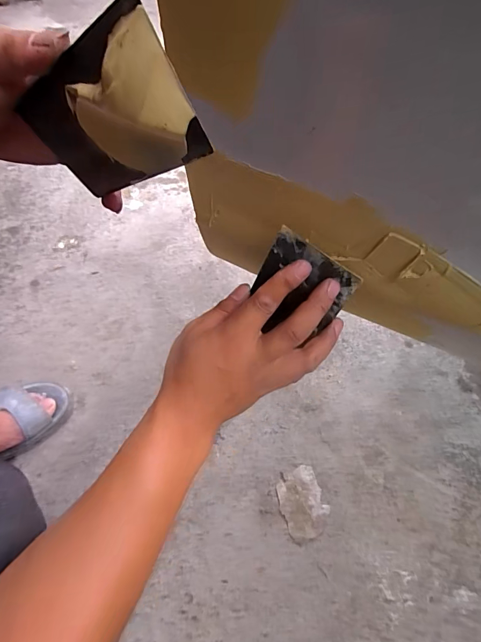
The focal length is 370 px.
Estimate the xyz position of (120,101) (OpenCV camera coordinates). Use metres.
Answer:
(-0.059, -0.108, 0.181)

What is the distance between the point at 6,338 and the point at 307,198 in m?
0.700

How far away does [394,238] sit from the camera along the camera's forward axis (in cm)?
25.6

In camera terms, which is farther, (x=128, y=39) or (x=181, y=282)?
(x=181, y=282)

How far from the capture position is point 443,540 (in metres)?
0.553

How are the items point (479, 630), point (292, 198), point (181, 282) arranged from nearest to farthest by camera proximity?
1. point (292, 198)
2. point (479, 630)
3. point (181, 282)

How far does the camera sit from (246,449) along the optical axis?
62.3cm

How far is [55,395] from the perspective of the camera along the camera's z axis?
64.7cm

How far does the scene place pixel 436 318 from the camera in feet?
0.973

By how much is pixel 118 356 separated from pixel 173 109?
0.598 meters

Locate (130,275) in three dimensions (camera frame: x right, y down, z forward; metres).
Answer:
(-0.241, -0.101, 0.827)

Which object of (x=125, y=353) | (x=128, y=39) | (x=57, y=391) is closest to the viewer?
(x=128, y=39)

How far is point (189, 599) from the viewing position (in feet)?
1.697

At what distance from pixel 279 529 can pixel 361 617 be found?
5.69 inches

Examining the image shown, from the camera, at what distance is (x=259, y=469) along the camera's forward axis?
60.7cm

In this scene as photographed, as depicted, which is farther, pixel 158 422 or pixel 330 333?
pixel 330 333

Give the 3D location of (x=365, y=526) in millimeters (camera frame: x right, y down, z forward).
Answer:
(188, 305, 563)

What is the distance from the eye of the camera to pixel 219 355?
0.279 m

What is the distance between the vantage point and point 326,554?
54.5 cm

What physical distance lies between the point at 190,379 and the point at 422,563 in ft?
1.623

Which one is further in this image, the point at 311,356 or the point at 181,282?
the point at 181,282

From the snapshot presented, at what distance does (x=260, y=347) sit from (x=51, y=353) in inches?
22.86

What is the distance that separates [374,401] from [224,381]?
475mm
